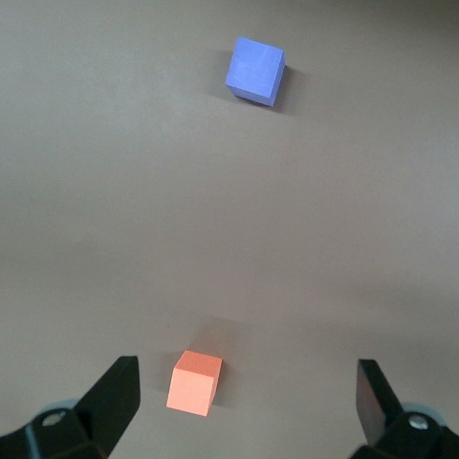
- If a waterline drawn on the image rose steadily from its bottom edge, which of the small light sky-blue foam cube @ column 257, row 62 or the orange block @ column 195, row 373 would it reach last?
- the small light sky-blue foam cube
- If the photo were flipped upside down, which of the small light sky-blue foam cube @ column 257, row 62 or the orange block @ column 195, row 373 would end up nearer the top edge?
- the orange block
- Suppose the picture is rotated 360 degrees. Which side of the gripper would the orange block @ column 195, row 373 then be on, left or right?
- left
